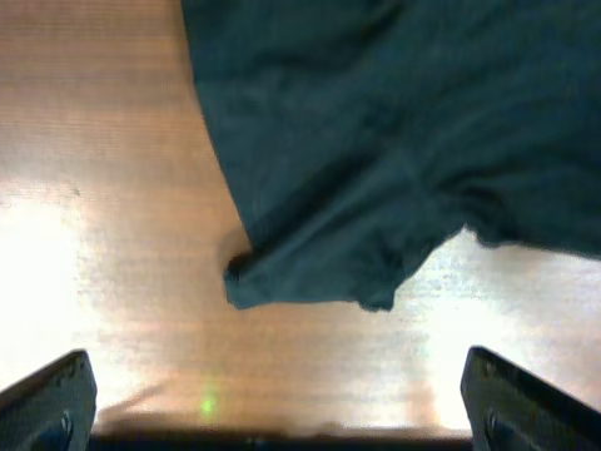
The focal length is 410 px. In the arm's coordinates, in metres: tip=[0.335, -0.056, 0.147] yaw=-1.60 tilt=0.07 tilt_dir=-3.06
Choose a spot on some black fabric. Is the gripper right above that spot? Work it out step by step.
Black fabric: pixel (415, 119)
Going straight down, the gripper lands at: (278, 146)
Error right in the picture ≈ 0.076 m
Error up in the picture ≈ 0.016 m
Picture right, in the arm's axes = (cos(yaw), sin(yaw)) = (cos(-1.60), sin(-1.60)) = (-0.029, -1.000)
Picture up, in the arm's axes = (-sin(yaw), cos(yaw)) = (1.000, -0.029)
Move = error right * picture right + error up * picture up = 0.076 * (-0.029, -1.000) + 0.016 * (1.000, -0.029) = (0.014, -0.076) m
Target = tip + move = (0.335, -0.056) + (0.014, -0.076) = (0.349, -0.132) m
Length of the move = sqrt(0.014^2 + (-0.076)^2) = 0.077 m
Lined up (within 0.02 m)? 0.077 >= 0.02, so no
